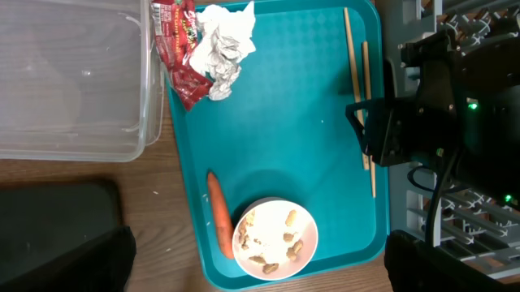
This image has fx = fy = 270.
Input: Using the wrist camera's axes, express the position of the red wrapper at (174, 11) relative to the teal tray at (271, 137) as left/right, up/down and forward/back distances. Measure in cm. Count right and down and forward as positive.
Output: (-11.8, -14.5, -7.6)
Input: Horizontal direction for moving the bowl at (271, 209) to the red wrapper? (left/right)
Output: left
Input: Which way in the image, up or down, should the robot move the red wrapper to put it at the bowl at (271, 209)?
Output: down
